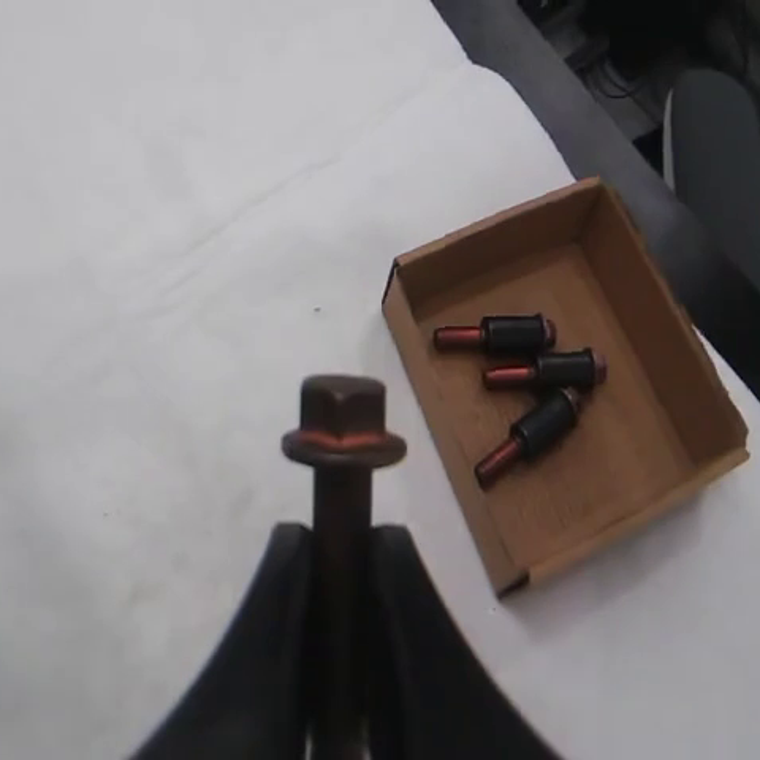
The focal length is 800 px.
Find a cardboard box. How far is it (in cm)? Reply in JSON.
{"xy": [662, 431], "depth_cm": 36.7}
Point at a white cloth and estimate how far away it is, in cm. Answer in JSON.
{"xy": [127, 217], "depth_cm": 36.7}
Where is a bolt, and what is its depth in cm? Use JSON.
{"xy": [341, 439], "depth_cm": 11.4}
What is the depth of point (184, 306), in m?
0.356
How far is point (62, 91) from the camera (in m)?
0.389
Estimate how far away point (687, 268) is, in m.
0.383
